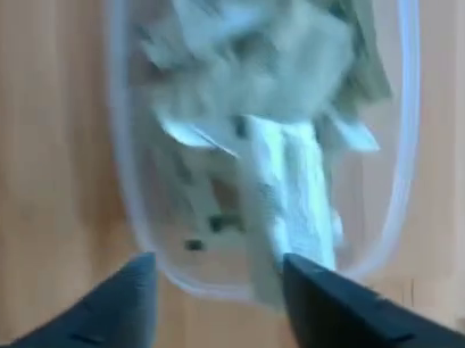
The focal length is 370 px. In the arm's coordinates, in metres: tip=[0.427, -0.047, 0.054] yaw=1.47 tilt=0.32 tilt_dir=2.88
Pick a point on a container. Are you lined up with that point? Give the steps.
Container: at (371, 177)
Where the gripper would land: (202, 239)
Gap right in the picture ≈ 0.081 m
Gap up in the picture ≈ 0.028 m
Picture right, in the arm's axes = (cos(yaw), sin(yaw)) = (cos(1.47), sin(1.47)) = (0.101, 0.995)
Picture up, in the arm's axes = (-sin(yaw), cos(yaw)) = (-0.995, 0.101)
Move = gap right · picture right + gap up · picture up = 0.081 · (0.101, 0.995) + 0.028 · (-0.995, 0.101) = (-0.020, 0.083) m
Target = tip + move = (0.427, -0.047) + (-0.020, 0.083) = (0.407, 0.036) m
Distance to move = √((-0.020)² + 0.083²) = 0.085 m
Lined up (within 0.02 m)? 0.085 ≥ 0.02, so no
